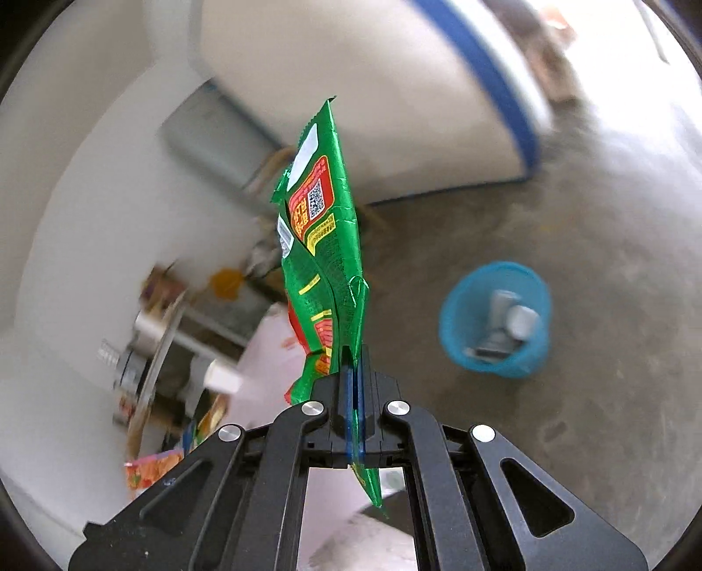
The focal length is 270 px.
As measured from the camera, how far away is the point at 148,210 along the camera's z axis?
5.997 ft

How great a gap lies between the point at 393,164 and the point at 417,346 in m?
0.893

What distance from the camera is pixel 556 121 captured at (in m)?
0.805

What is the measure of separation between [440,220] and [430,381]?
705 millimetres

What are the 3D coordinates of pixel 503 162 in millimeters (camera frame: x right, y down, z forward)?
(556, -483, 842)

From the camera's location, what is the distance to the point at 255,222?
2.329 metres

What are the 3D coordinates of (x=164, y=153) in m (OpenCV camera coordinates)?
(-1.781, -1.250, 1.776)

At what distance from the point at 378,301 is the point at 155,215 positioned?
2.166 metres

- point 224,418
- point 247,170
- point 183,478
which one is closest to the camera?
point 183,478

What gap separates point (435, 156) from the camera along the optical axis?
1.041m

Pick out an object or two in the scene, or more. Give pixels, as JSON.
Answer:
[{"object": "blue trash basket", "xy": [496, 321]}, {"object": "green snack wrapper", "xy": [325, 246]}]

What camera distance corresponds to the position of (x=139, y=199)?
175.8cm

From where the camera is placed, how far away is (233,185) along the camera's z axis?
178.1 cm

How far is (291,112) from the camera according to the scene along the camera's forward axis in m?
1.269

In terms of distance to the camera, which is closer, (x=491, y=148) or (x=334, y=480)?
(x=334, y=480)

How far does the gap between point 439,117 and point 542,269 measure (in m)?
0.655

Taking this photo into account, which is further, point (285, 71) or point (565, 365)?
point (285, 71)

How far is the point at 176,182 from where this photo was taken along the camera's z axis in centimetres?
190.6
